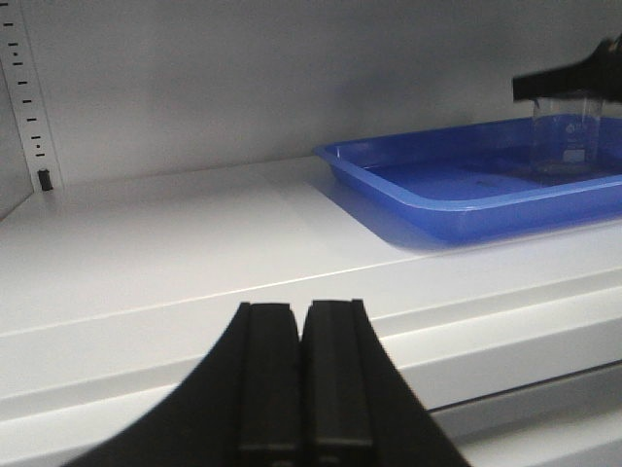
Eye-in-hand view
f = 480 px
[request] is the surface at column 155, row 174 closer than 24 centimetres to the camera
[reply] no
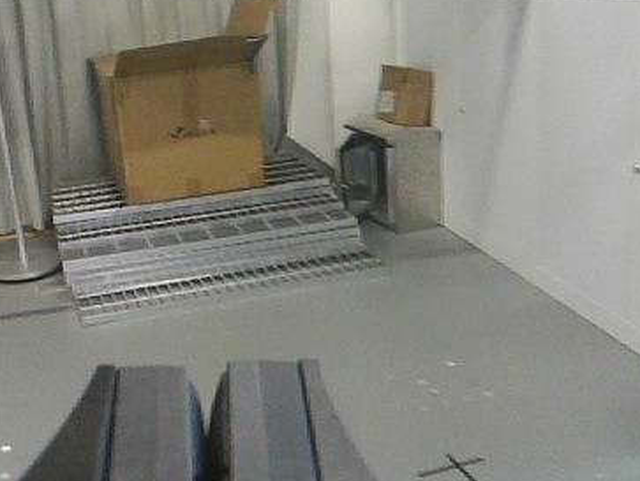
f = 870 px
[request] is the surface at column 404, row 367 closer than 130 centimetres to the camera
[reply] no
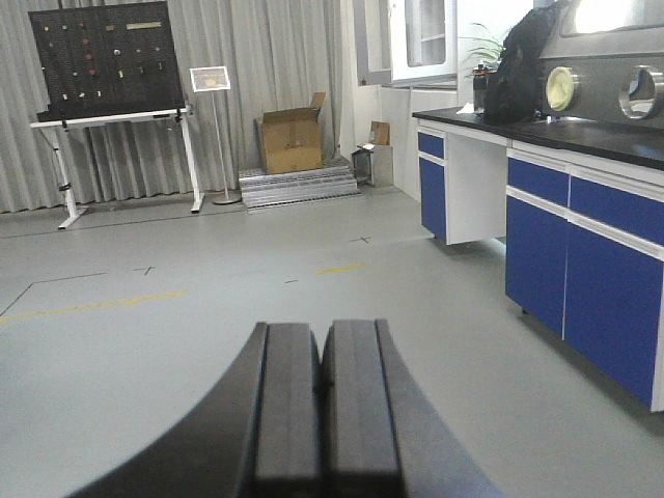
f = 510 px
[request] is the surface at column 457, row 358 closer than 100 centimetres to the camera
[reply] no
